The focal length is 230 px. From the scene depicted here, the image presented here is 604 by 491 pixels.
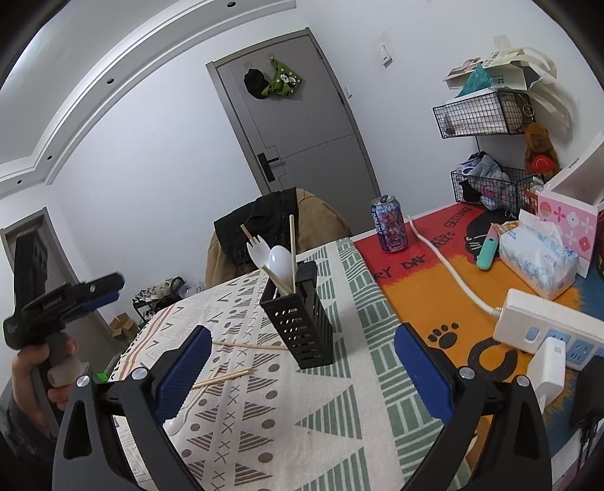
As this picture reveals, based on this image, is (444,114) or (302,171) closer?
(444,114)

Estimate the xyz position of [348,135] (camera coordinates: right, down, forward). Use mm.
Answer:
(366, -963, 1595)

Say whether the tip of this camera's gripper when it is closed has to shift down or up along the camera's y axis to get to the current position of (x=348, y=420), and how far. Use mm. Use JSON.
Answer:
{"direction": "down", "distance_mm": 135}

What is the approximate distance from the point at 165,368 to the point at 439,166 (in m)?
1.067

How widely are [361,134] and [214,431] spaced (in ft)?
6.138

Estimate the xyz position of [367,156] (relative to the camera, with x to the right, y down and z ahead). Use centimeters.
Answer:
(51.9, -81.3, 165.7)

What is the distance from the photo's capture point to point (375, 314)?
0.324 m

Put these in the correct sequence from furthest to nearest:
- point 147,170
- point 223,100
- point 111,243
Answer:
point 111,243 > point 147,170 > point 223,100

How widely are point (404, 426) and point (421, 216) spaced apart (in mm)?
551

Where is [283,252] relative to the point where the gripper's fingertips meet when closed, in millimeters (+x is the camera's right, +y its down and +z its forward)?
(-23, -45, 156)

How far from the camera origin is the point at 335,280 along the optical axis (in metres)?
0.455

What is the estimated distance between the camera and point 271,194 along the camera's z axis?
79.6 centimetres

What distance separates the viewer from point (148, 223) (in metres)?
1.745

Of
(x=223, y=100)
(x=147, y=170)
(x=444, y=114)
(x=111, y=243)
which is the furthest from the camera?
(x=111, y=243)

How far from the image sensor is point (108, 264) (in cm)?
185.3

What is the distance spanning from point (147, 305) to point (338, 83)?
2.566 meters

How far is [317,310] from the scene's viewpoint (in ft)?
0.959

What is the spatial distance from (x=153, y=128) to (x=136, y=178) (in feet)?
1.518

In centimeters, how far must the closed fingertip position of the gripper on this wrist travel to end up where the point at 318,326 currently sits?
14.7

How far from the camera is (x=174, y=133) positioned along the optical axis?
1.471m

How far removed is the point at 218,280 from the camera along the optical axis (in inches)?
29.94

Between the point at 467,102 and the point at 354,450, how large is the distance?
2.128 feet

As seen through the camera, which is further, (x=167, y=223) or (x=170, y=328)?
(x=167, y=223)

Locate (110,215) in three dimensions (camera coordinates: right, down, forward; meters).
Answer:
(-1.869, -0.426, 1.662)

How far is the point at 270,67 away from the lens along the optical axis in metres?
1.324

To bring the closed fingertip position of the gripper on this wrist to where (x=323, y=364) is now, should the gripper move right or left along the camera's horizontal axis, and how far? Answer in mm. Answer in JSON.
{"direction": "right", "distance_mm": 28}

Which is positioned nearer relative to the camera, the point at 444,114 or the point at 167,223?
the point at 444,114
